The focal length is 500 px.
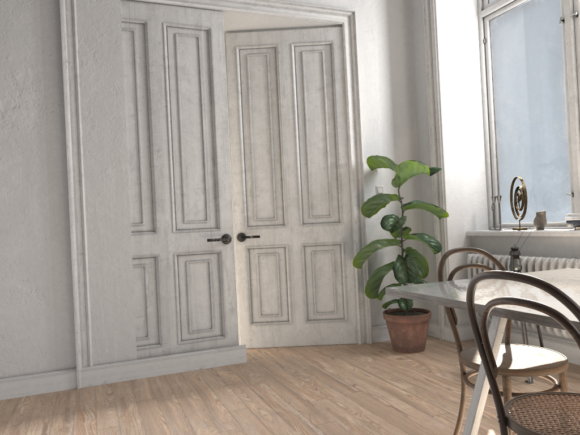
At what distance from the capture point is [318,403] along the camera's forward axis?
2998mm

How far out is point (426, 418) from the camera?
2.69 m

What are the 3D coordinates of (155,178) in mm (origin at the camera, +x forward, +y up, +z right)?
(3803, 327, -1019)

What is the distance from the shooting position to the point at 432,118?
4.42 metres

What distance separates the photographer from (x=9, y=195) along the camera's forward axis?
3427 millimetres

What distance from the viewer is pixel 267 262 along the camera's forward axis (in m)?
4.46

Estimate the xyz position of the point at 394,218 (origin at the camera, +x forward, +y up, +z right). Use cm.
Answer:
(402, 2, 84)

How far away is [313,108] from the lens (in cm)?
445

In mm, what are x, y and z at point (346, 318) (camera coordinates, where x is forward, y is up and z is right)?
(4412, -845, 500)

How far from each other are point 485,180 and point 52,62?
3647 millimetres

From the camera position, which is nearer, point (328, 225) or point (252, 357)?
point (252, 357)

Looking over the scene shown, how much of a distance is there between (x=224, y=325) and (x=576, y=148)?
297 centimetres

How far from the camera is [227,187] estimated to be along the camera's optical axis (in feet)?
13.2

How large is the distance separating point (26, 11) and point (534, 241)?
4.04 metres

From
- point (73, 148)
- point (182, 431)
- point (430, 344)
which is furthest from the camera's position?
point (430, 344)

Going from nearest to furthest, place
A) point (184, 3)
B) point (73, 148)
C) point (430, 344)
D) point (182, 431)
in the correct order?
point (182, 431) < point (73, 148) < point (184, 3) < point (430, 344)

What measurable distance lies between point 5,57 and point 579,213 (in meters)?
4.21

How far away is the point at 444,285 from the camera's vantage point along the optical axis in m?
2.16

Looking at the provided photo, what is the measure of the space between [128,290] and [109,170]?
2.93 ft

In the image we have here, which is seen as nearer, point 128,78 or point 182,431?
point 182,431

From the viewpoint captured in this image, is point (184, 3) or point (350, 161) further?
point (350, 161)

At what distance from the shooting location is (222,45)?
13.2 feet

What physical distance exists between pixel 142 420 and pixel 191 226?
60.1 inches
